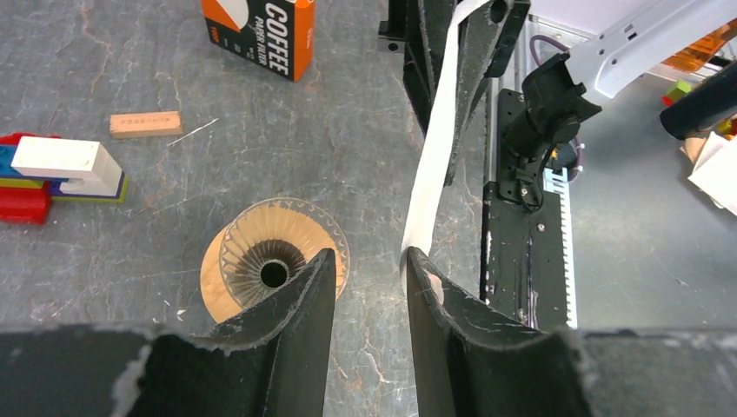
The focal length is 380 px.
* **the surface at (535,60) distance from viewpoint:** 63.7 centimeters.
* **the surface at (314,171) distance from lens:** 48.2 centimeters.
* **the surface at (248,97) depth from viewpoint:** 50.3 centimeters.
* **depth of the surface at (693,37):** 35.4 centimeters.
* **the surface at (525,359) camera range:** 4.0 centimeters.
